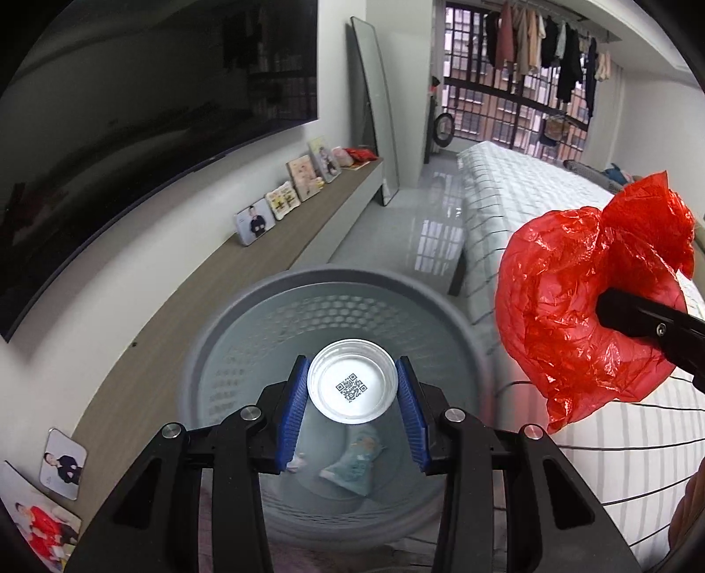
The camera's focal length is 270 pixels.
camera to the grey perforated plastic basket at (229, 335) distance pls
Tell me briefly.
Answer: It's about 9.7 in away.
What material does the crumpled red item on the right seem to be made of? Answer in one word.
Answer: Plastic
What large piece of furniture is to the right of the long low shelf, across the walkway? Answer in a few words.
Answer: A bed
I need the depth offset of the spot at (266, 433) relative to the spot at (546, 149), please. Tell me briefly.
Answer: Looks like -100.5 in.
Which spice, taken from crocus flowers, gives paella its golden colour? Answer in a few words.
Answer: Saffron
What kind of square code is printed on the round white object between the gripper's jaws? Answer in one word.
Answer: QR
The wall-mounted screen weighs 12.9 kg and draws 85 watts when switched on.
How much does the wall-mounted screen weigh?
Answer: The wall-mounted screen weighs 12.9 kg.
